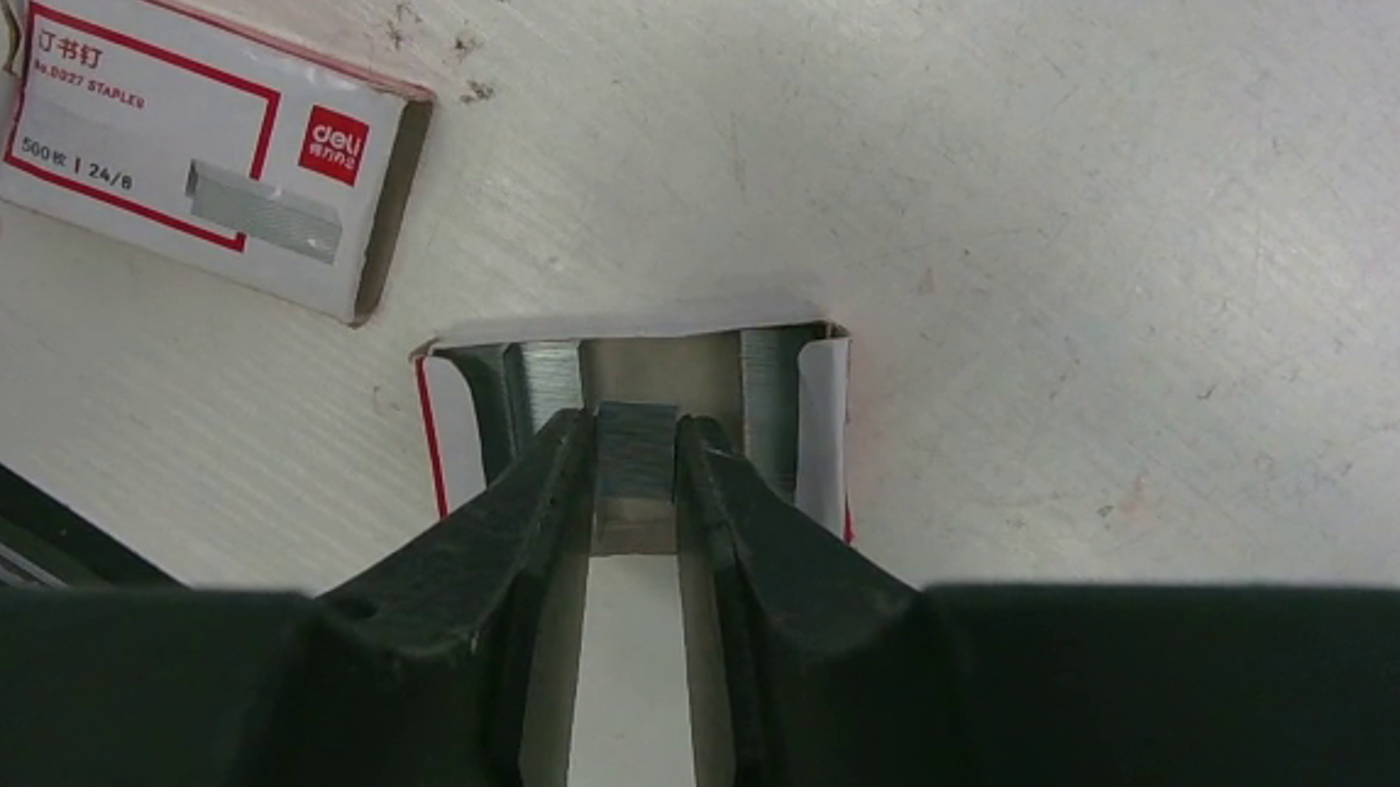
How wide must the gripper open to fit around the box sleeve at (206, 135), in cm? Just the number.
3.9
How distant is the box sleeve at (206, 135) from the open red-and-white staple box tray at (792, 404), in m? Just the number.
0.102
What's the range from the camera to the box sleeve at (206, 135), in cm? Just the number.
14.8
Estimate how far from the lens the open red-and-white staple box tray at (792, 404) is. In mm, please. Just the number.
158
